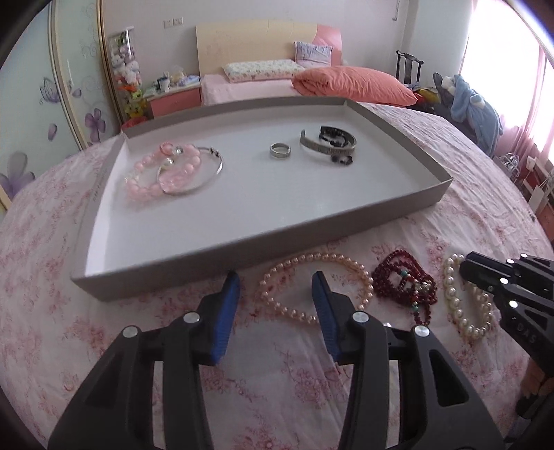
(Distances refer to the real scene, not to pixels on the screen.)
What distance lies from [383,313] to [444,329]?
0.190ft

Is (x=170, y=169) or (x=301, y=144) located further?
(x=301, y=144)

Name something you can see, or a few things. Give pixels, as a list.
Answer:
- dark red bead string (405,280)
- ring (279,151)
- silver bangle (208,177)
- pink pearl bracelet (346,263)
- grey tray (263,228)
- white pearl bracelet (454,294)

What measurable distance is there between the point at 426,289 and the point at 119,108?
94.45 inches

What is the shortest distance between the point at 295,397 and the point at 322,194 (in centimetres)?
15.3

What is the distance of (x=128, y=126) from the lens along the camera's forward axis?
53.03 inches

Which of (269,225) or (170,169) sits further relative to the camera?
(170,169)

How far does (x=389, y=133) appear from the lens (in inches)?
8.90

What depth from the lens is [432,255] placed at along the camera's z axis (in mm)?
143

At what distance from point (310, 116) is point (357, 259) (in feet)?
0.726

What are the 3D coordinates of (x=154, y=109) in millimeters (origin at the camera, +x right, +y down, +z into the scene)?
(-1028, -987, 1390)

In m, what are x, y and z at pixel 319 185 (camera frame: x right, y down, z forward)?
(0.039, -0.037, 0.186)

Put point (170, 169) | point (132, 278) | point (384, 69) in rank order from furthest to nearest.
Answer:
point (384, 69)
point (170, 169)
point (132, 278)

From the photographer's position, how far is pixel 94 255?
0.114 m

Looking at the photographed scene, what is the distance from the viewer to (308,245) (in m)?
0.138

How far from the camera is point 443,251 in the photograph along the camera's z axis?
0.146 m

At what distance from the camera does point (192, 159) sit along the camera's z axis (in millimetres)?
192

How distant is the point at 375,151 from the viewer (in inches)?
9.11
